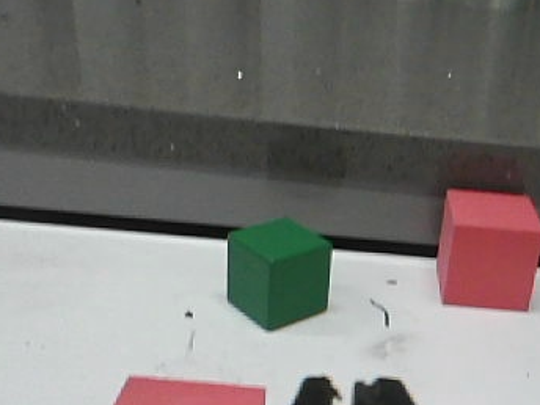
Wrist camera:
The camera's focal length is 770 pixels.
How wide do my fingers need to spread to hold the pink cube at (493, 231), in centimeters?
6.6 cm.
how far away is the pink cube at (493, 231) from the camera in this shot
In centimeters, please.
49.6 cm.
